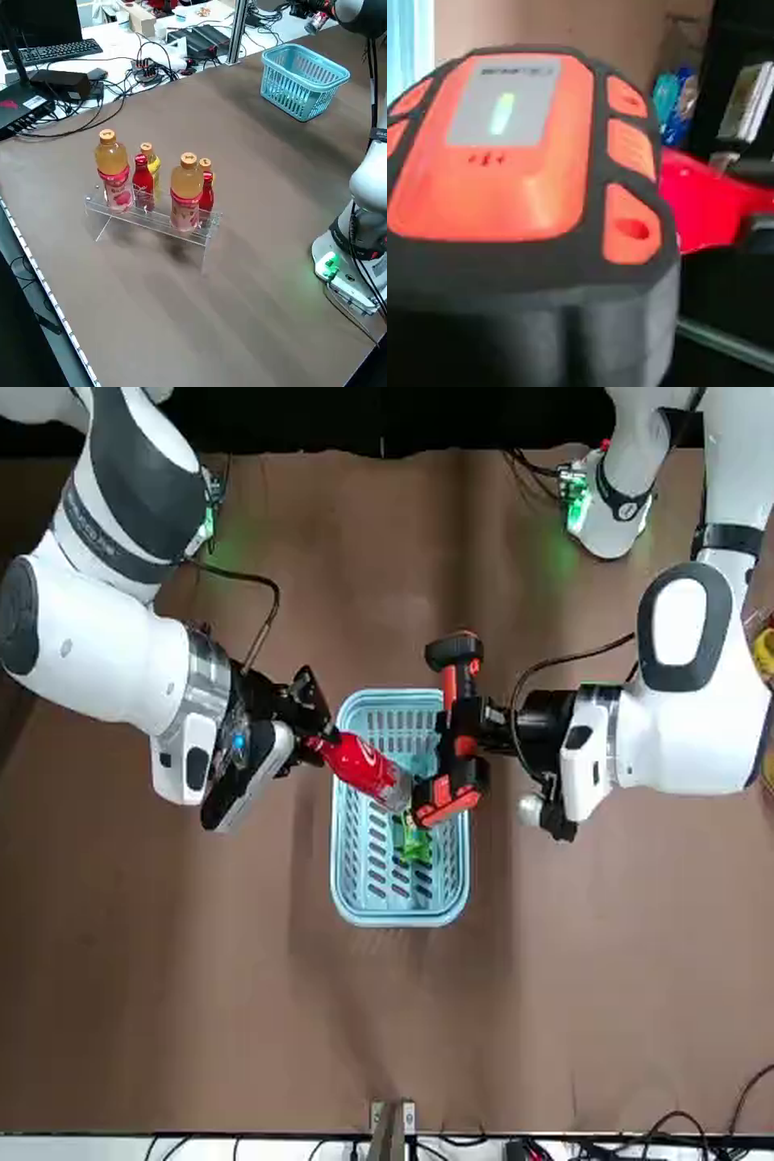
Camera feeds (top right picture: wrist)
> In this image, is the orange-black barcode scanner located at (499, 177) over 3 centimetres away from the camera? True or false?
true
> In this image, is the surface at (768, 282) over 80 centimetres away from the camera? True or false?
true
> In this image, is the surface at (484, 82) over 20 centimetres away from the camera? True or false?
false
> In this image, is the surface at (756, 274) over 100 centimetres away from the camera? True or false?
true
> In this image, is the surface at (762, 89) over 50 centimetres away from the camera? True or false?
true
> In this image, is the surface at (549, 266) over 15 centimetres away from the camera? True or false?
false
